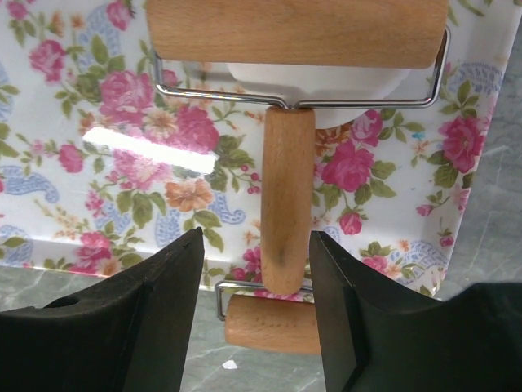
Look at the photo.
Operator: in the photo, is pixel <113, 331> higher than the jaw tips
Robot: No.
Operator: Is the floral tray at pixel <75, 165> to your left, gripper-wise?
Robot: Yes.
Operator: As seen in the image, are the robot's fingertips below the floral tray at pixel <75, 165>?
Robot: Yes.
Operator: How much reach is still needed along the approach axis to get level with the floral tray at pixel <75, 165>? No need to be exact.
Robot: 2 inches.
